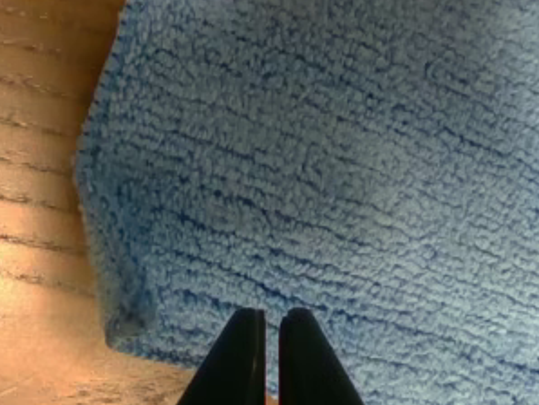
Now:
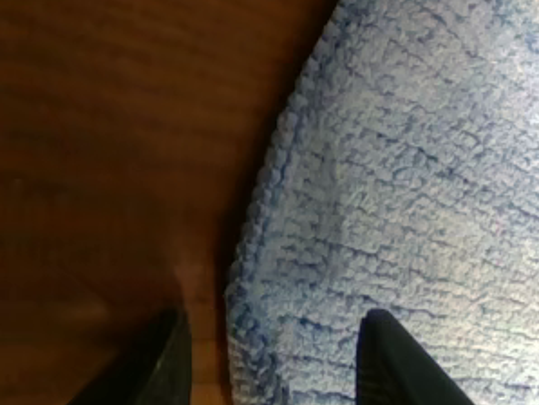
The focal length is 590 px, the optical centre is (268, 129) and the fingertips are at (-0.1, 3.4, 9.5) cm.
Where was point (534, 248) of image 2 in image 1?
[507, 193]
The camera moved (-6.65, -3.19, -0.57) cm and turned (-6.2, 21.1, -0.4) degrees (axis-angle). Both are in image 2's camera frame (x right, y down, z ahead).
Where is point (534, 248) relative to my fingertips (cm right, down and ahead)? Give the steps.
Same point in image 1: (507, 193)
Lens distortion: small
Without the rotation = (507, 193) rotated by (6.2, -21.1, 0.4) degrees = (277, 127)
Shift in x = 277 - 534 = -257 px
Pixels from centre = 277 - 268 = 9 px
Depth = (focal length * move right - pixels from centre * move ahead) / shift = (590 * (-6.65) - 9 * (-0.57)) / (-257) = (-3923.5 - (-5.13)) / (-257) = -3918.37 / (-257) = 15.2 cm
Right of the camera = (x - centre x) * depth / focal length = (534 - 268) * 15.2 / 590 = 6.9 cm
Down from the camera = (y - centre y) * depth / focal length = (248 - 129) * 15.2 / 590 = 3.1 cm
From the fingertips = (right, down, depth) - fingertips = (6.9, 3.1, 15.2) - (-0.1, 3.4, 9.5) = (7.0, -0.3, 5.7) cm
Between the fingers? no
